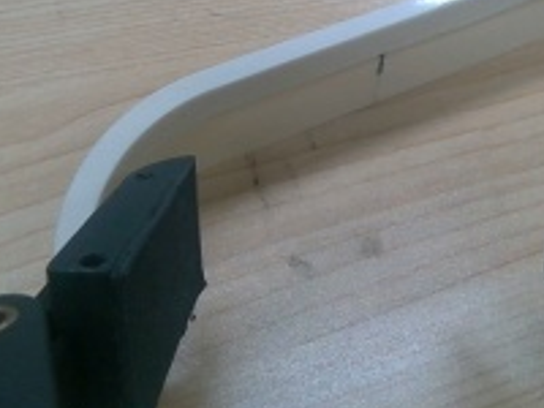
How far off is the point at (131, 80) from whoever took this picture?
16.2 cm
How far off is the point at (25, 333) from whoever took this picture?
6.6 cm
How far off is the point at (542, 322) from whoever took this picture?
12.5 cm
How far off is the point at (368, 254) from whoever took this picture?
13.4 cm
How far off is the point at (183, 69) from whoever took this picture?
16.4 cm
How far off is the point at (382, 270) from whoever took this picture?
13.2 cm
